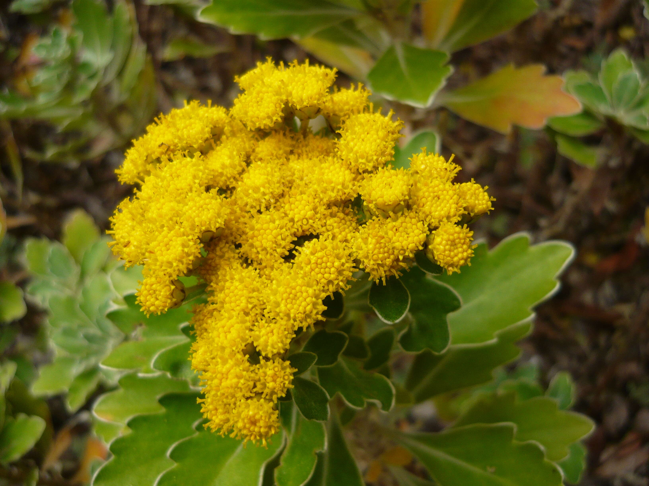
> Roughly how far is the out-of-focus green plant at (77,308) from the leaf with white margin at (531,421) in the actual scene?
95mm
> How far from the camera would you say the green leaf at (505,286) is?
116mm
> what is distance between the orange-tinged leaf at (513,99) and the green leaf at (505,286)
37mm
